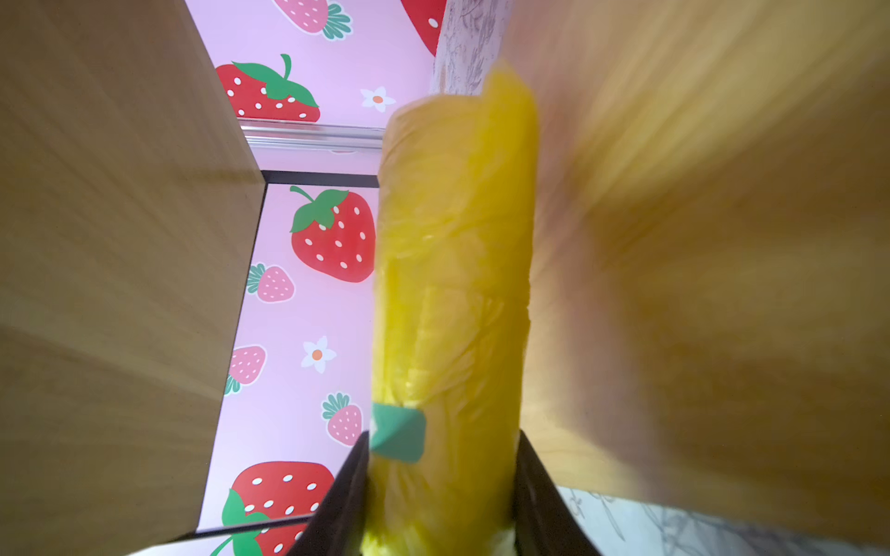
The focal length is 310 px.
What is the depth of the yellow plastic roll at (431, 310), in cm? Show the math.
Actual span ≈ 3.8 cm
Endpoints: (376, 308), (527, 315)
Apparent span = √((527 - 376)² + (315 - 308)²) = 151 px
Depth = focal length × actual span / apparent span = 310 × 3.8 / 151 = 7.8 cm
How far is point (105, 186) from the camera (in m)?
0.100
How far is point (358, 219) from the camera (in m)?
0.649
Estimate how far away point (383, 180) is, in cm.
8.3
